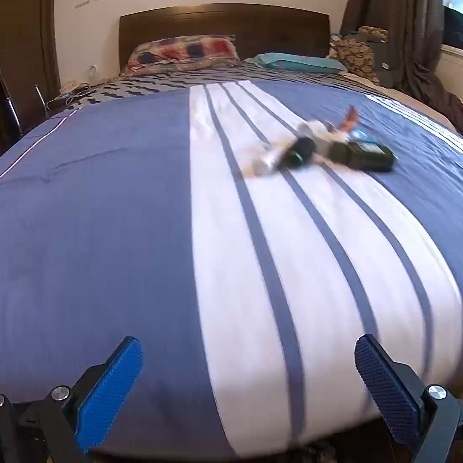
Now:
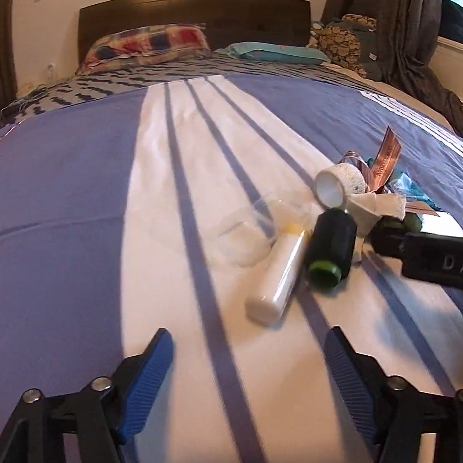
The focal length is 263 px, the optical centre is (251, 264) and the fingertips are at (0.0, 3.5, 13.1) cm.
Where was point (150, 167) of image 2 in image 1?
[202, 130]
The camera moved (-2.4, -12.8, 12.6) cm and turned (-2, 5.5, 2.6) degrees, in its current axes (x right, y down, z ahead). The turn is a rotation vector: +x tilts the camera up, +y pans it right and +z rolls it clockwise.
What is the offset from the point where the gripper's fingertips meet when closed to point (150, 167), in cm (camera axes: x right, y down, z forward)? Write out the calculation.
Match in image 1: (202, 130)
Lens distortion: too large to triangulate
Estimated depth ~ 22.9 cm
Right of the camera ~ -9.7 cm
Down from the camera ~ -9.4 cm
From the fingertips = (right, down, depth) - fingertips = (-9.7, -9.4, 22.9) - (0.0, 3.5, 13.1) = (-9.7, -12.9, 9.8) cm
Between the fingers? no
